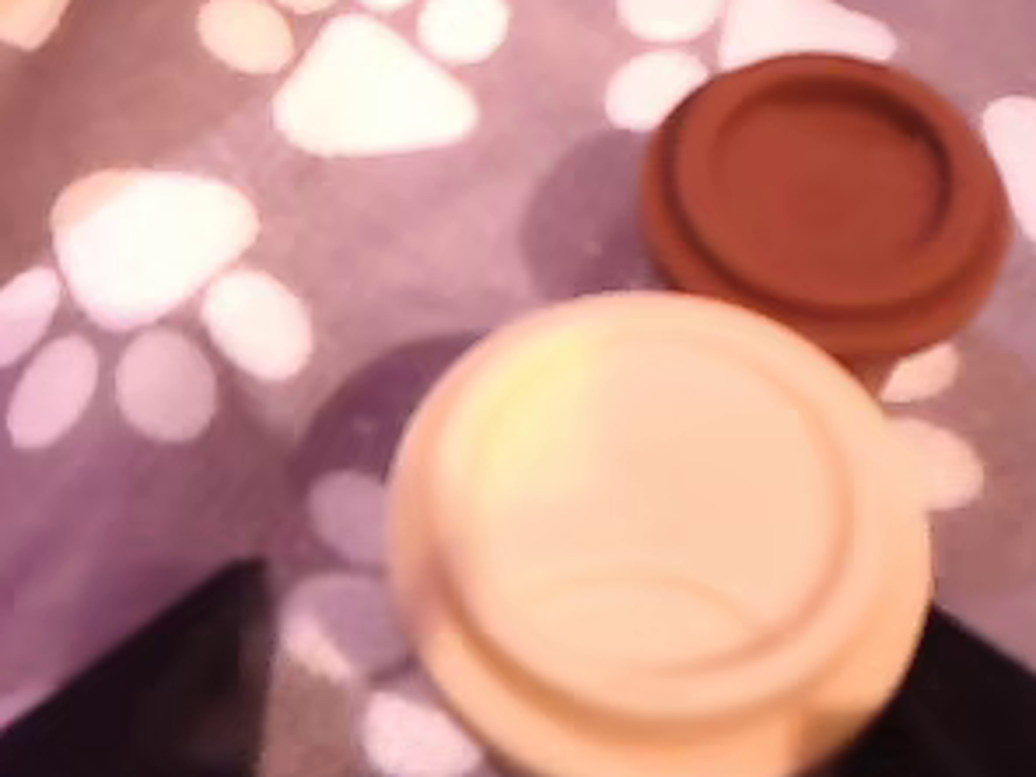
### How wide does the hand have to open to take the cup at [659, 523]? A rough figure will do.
3 cm.

